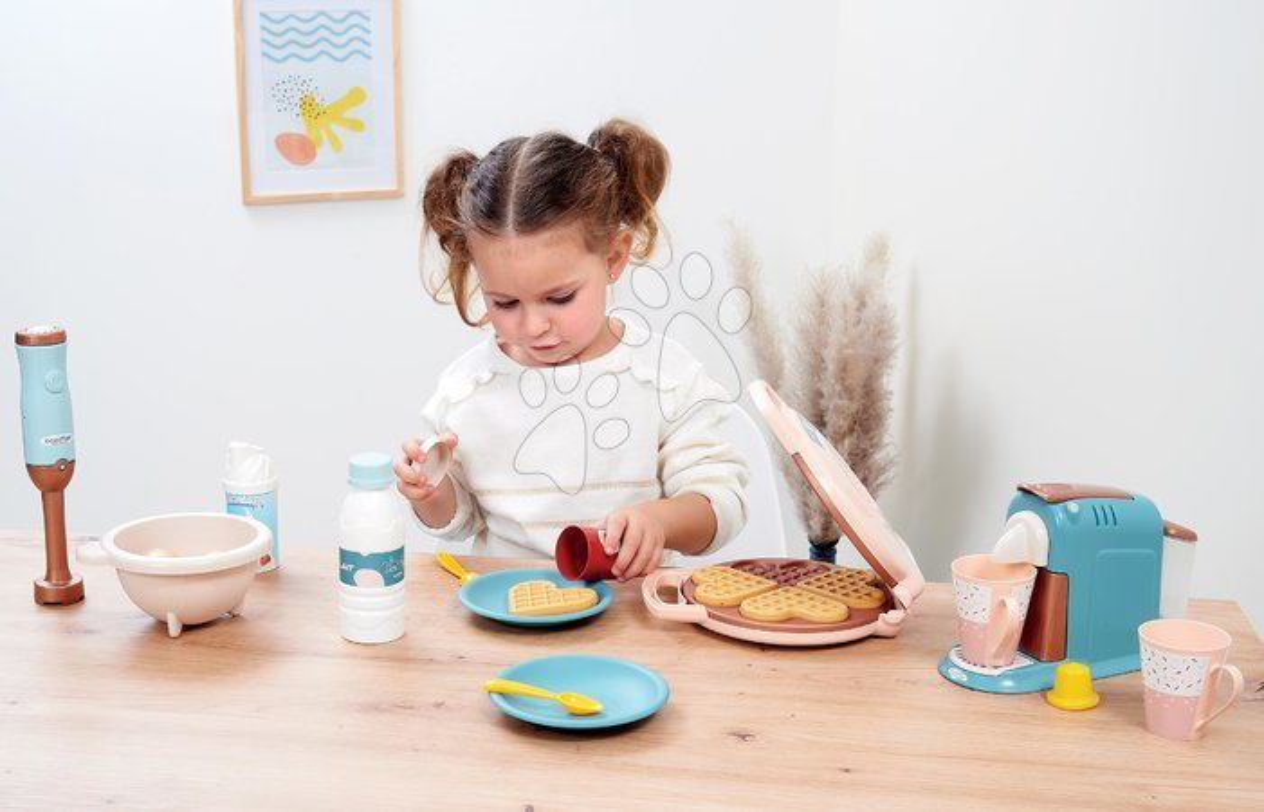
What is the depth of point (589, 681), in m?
1.10
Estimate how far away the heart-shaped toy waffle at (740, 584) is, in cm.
130.0
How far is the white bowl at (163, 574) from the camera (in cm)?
123.5
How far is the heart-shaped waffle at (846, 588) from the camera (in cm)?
131.3
